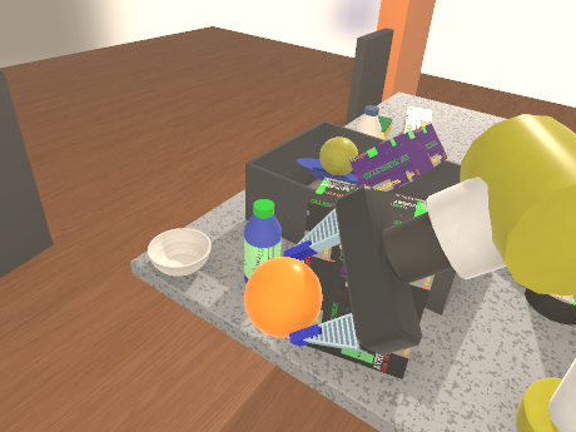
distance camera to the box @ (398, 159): 63.7 centimetres.
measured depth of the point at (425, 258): 32.2 centimetres.
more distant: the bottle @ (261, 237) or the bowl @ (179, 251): The bowl.
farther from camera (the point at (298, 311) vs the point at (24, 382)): The point at (24, 382).
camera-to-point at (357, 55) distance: 243.9 centimetres.
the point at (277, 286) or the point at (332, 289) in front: The point at (277, 286).
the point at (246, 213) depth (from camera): 82.3 centimetres.
